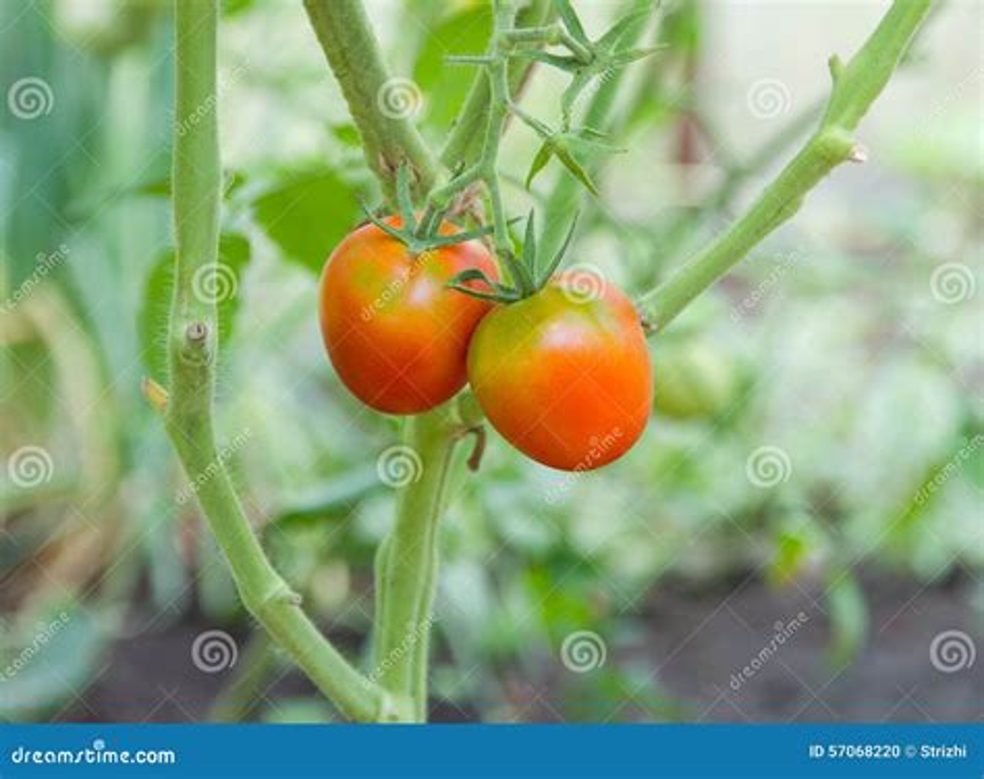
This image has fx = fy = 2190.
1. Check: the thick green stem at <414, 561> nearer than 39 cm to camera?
No.
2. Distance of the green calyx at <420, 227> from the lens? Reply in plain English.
The camera sees the green calyx at <420, 227> at a depth of 54 cm.
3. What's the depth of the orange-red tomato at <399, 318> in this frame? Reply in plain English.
The camera's distance to the orange-red tomato at <399, 318> comes out to 55 cm.
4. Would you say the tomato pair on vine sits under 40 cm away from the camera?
No.
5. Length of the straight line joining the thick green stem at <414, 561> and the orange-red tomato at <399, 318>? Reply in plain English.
The distance from the thick green stem at <414, 561> to the orange-red tomato at <399, 318> is 10 cm.
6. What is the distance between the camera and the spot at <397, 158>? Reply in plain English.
The spot at <397, 158> is at a depth of 56 cm.
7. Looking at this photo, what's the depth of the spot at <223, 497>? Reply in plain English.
The distance between the lens and the spot at <223, 497> is 56 cm.
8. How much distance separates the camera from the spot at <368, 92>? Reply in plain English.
Along the camera's viewing axis, the spot at <368, 92> is 55 cm out.
